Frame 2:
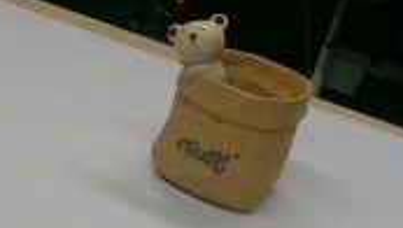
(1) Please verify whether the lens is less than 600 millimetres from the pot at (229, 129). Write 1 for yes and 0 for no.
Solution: 1
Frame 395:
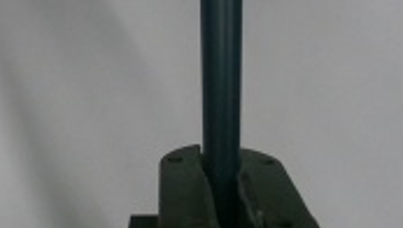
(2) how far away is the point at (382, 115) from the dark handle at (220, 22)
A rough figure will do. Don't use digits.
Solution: One hundred twenty-four millimetres.
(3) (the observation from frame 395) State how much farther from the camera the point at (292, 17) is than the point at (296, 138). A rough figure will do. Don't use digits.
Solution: Thirty-one millimetres.
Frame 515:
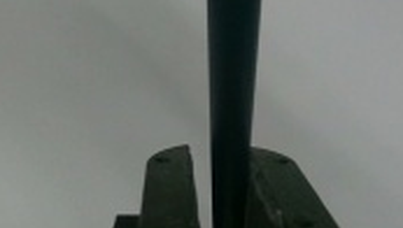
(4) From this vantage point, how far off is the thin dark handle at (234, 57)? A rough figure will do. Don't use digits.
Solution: Seventy-three millimetres.
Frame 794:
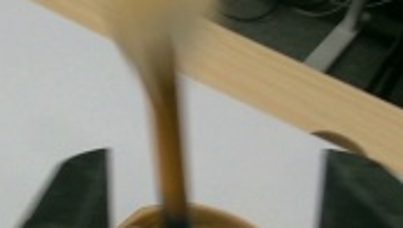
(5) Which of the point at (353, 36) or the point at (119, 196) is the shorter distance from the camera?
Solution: The point at (119, 196).
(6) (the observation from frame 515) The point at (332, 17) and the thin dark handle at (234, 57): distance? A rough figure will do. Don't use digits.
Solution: One hundred sixty-three millimetres.
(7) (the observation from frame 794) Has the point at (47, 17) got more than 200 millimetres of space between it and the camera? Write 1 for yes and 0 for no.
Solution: 1
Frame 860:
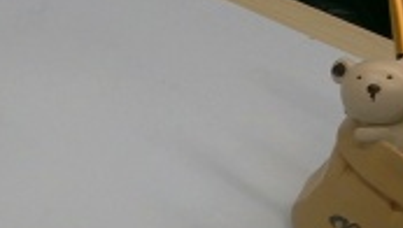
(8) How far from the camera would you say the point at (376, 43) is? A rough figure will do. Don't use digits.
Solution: Four hundred ninety-one millimetres.
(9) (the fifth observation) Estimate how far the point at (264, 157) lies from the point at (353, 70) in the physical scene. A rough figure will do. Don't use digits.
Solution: One hundred fourteen millimetres.
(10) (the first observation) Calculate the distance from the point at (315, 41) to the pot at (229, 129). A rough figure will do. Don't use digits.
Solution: One thousand seven hundred one millimetres.
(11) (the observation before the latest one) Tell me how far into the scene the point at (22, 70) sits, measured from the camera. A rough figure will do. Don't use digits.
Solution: Three hundred twenty-four millimetres.
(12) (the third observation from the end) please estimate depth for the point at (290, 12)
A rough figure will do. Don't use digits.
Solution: Two hundred twenty-four millimetres.
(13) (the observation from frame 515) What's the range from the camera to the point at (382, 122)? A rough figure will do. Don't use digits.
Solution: One hundred eighty-seven millimetres.
